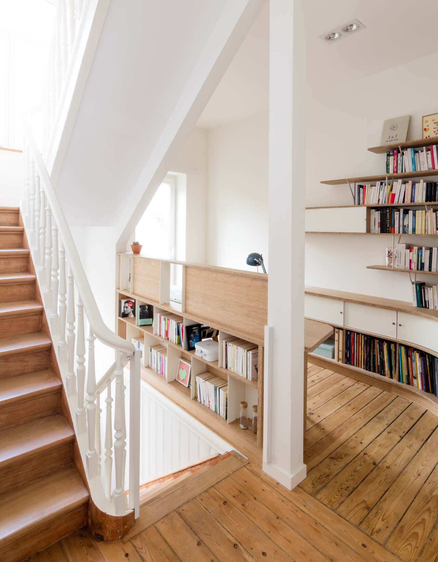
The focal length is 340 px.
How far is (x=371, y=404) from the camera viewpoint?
2838 mm

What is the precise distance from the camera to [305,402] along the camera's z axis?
214 centimetres

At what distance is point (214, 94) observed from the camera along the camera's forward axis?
3979 millimetres

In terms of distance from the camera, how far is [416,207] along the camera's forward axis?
3131 mm

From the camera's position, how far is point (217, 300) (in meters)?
2.52

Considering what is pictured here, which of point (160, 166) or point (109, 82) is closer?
point (109, 82)

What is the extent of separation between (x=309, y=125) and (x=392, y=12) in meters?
1.53

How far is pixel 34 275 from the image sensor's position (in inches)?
96.6

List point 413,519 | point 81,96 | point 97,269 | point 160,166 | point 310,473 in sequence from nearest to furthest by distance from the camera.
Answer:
point 413,519
point 310,473
point 81,96
point 160,166
point 97,269

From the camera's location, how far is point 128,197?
3.34m

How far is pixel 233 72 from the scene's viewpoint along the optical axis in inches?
131

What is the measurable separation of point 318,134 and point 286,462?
11.1ft

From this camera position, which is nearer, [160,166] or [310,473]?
[310,473]

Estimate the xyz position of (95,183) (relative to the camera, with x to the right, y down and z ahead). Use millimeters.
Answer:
(-1099, -868, 3061)

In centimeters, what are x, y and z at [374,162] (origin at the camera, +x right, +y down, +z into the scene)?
(155, -118, 343)

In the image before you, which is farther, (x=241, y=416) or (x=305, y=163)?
(x=241, y=416)

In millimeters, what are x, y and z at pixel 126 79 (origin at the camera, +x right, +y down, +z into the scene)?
(-637, -1389, 2381)

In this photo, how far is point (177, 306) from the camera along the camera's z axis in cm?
310

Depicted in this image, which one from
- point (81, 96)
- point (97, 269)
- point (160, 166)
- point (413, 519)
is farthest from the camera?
point (97, 269)

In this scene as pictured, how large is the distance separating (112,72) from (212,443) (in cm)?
264

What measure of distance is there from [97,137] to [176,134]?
0.62 metres

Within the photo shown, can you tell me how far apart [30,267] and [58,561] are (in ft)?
6.03

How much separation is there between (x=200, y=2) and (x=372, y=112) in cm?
210
